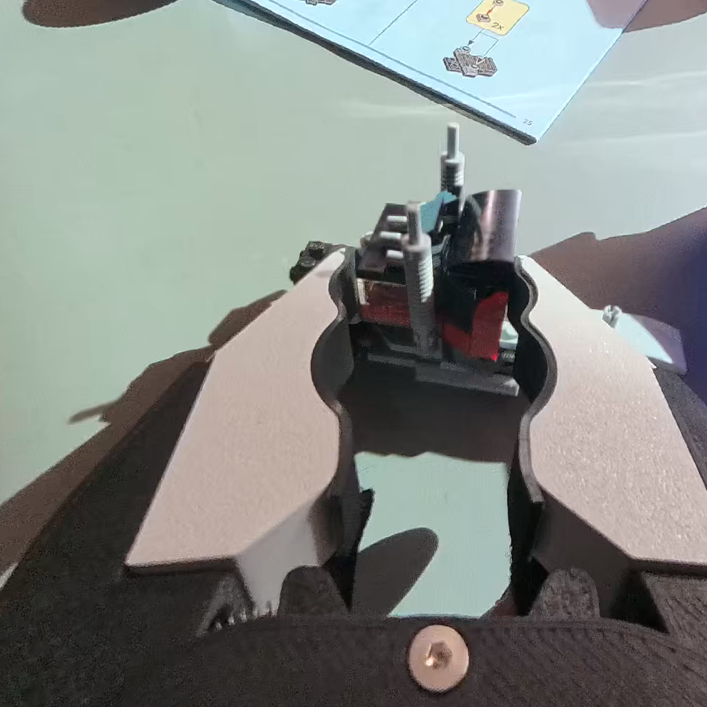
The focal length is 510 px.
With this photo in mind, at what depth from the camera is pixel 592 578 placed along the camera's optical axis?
0.214 feet

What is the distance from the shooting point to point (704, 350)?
0.159 metres

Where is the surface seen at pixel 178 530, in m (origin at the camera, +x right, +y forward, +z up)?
(-0.021, 0.073, -0.022)

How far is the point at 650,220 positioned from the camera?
0.179 m

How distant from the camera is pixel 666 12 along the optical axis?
0.705 feet

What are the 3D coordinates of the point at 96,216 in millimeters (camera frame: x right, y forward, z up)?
(-100, 224, 58)

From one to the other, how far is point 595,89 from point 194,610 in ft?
0.789

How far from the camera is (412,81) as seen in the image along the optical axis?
223 mm

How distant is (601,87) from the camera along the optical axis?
0.673ft

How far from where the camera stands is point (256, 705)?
52 mm

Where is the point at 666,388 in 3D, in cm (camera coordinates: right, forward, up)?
(5.6, 8.3, -0.6)

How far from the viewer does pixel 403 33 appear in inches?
9.22

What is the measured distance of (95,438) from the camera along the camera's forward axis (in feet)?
0.622
